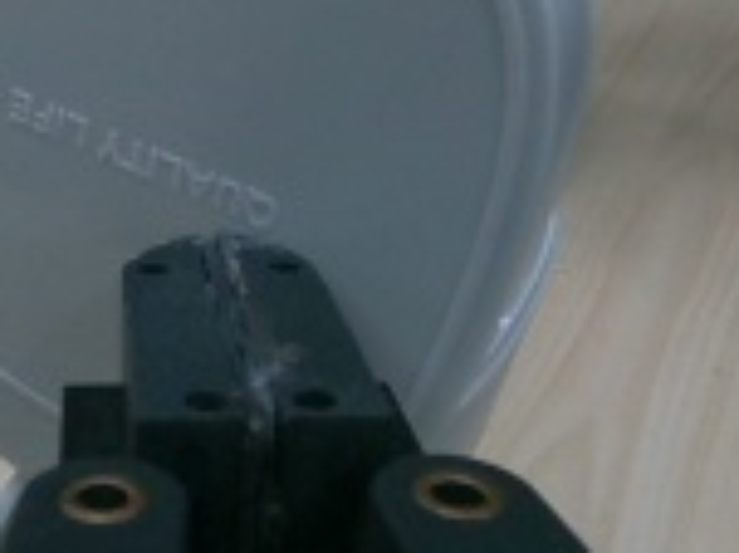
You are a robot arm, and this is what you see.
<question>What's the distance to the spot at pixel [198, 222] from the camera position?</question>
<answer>About 115 mm</answer>
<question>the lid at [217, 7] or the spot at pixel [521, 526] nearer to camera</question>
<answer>The spot at pixel [521, 526]</answer>
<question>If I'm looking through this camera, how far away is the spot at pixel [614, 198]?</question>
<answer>About 343 mm</answer>
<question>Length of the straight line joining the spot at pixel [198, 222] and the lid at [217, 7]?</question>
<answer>About 26 mm</answer>
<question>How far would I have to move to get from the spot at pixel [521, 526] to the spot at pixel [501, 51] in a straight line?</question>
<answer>About 39 mm</answer>
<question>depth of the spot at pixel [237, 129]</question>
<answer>About 106 mm</answer>
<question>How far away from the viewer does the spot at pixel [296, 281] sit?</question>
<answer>About 100 mm</answer>
